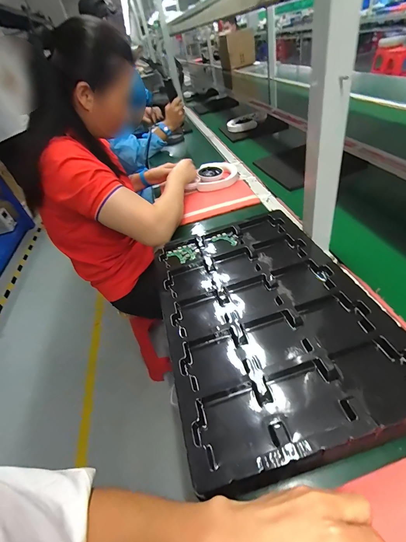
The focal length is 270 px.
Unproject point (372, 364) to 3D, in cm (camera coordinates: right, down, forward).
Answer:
(22.2, 12.3, 35.4)

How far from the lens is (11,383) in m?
1.59

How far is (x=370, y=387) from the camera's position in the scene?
13.52 inches

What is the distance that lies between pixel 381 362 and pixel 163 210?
1.681 ft

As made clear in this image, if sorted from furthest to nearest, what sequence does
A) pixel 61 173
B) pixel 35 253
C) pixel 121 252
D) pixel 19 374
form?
pixel 35 253 > pixel 19 374 > pixel 121 252 > pixel 61 173

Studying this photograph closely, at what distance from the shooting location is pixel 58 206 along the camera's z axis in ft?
2.18

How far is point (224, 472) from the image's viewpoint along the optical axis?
0.28 m

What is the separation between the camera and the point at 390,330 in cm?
35.2

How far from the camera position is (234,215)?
750 mm

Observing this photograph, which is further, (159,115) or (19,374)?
(19,374)

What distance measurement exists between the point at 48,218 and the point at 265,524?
0.73 meters

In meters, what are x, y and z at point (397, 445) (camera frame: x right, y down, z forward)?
(0.216, 0.193, 0.300)

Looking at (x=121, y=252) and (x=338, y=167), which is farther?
(x=121, y=252)

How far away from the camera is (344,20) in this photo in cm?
32.4

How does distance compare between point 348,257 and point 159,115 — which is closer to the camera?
point 348,257

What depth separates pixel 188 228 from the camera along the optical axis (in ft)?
2.46

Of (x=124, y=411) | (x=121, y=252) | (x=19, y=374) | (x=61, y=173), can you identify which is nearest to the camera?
(x=61, y=173)

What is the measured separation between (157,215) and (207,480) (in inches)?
20.32

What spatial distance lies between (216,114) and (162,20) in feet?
2.25

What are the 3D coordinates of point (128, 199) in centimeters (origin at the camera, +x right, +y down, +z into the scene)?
(-17.6, -16.9, 63.5)

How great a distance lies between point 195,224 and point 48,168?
371mm

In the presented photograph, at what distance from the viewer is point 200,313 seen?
47.3 cm

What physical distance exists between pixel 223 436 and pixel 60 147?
653 millimetres
